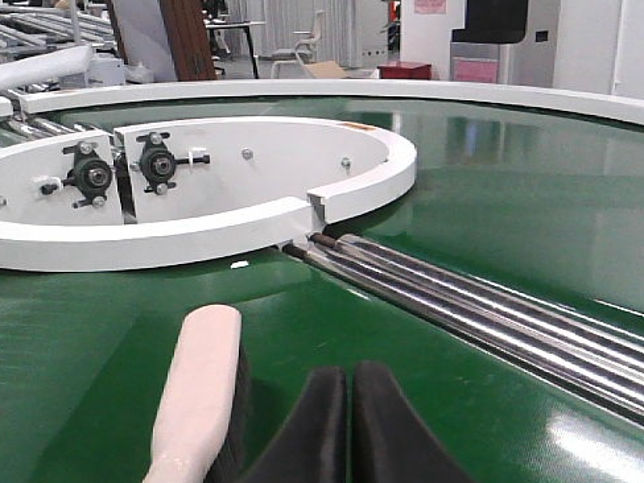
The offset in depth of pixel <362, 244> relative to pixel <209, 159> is -473 mm.
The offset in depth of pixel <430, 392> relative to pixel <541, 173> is -493 mm.
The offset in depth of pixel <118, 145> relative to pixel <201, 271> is 466 mm.
